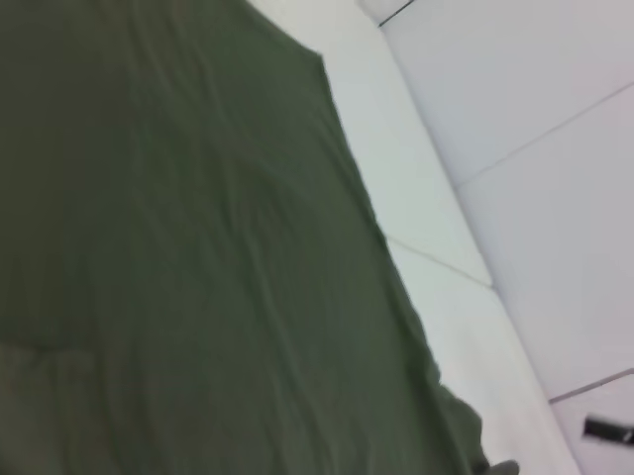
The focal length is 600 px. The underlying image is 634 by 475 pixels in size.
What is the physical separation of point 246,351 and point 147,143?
149 mm

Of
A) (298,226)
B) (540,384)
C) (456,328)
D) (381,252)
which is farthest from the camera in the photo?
(540,384)

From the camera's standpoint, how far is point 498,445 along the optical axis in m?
0.65

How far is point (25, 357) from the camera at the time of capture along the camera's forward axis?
0.25 m

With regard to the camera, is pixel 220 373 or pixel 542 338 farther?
pixel 542 338

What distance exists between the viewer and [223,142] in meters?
0.47

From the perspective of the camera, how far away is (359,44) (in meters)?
1.00

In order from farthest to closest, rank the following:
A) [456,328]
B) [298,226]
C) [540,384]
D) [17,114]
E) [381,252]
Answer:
[540,384] → [456,328] → [381,252] → [298,226] → [17,114]

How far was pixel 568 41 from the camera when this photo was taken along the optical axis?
1.00m

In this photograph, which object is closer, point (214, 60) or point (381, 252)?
point (214, 60)

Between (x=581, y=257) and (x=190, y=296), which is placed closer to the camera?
(x=190, y=296)

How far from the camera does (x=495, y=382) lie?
2.458 ft

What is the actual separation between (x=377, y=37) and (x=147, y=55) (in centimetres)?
79.2

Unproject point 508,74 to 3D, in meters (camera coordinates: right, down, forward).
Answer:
(0.342, -0.289, 1.052)

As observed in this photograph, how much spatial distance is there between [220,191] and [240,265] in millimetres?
61

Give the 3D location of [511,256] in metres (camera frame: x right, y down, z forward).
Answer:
(0.326, 0.025, 0.984)

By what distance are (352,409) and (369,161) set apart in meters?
0.39

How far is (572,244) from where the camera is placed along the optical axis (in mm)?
933

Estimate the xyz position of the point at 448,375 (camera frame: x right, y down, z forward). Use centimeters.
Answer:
(14.3, 14.0, 63.0)

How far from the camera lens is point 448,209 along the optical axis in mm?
973

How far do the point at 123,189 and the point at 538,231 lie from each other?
2.540ft

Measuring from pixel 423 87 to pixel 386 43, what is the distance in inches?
5.05

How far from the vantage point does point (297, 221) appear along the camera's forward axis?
0.51 metres
